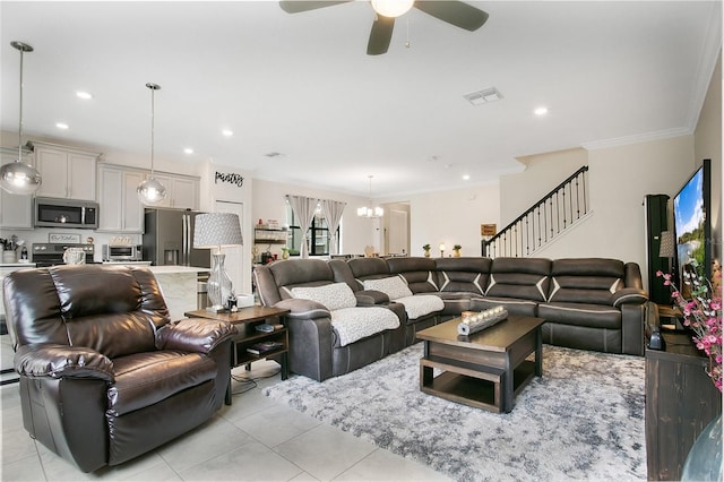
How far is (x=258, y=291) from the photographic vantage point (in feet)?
11.1

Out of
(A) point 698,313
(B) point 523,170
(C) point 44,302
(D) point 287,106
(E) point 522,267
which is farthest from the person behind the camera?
(B) point 523,170

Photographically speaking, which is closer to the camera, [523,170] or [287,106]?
[287,106]

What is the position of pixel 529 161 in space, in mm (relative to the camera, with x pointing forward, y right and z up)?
(6949, 3220, 1529)

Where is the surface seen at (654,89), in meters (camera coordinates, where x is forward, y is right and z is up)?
(3.55, 2.86, 1.48)

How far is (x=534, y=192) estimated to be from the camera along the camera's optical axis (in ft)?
22.9

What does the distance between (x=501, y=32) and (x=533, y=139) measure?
115 inches

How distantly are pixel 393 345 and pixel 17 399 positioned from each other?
3.01m

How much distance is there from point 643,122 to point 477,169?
9.41 ft

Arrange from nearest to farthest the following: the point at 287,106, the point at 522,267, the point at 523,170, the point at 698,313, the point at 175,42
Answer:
the point at 698,313, the point at 175,42, the point at 287,106, the point at 522,267, the point at 523,170

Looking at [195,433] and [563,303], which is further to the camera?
[563,303]

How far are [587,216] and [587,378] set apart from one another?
3217 millimetres

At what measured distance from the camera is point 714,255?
2.70m

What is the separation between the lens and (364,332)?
10.6ft

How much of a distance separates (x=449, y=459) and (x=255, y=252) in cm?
625

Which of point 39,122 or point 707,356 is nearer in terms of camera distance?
point 707,356

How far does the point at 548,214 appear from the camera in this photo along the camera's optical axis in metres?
6.80

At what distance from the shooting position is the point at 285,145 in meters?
5.42

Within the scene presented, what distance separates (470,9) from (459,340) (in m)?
2.06

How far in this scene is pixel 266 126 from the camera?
15.0 ft

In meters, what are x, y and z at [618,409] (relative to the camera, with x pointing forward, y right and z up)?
(2.45, 1.73, -1.14)

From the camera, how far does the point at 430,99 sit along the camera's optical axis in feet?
12.3

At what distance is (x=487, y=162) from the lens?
652 cm
